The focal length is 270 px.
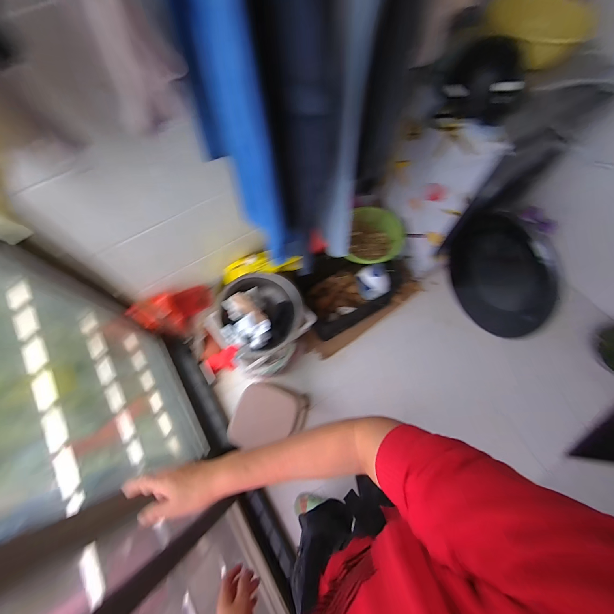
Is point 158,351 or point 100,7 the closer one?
point 100,7

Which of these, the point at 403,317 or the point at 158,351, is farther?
the point at 403,317

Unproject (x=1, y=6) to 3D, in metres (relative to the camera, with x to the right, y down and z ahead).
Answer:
(-0.469, -0.461, 0.414)

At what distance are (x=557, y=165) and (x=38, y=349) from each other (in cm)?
190.7

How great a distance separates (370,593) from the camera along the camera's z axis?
0.25m

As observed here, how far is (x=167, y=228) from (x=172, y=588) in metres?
1.26

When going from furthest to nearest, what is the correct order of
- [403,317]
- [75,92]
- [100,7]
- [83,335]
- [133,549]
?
[403,317]
[83,335]
[133,549]
[75,92]
[100,7]

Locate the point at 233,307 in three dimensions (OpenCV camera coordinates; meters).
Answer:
(-0.286, 0.002, 1.049)

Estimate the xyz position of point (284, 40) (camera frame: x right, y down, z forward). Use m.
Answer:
(-0.037, -0.440, 0.445)

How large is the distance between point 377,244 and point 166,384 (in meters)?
1.18

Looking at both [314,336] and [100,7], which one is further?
[314,336]

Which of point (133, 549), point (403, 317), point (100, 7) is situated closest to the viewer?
point (100, 7)

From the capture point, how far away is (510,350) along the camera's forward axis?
127.6 cm

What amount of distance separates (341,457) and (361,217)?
3.744ft

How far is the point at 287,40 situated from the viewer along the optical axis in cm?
44.5

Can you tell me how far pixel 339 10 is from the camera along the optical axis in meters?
0.44

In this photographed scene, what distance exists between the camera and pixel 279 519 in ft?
3.88

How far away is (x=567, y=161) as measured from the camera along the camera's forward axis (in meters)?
1.01

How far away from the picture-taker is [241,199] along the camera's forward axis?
32.51 inches

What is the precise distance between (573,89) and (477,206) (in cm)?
48.2

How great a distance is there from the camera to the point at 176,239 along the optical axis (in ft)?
4.08

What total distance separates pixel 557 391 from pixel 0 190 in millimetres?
2049

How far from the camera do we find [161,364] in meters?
1.25
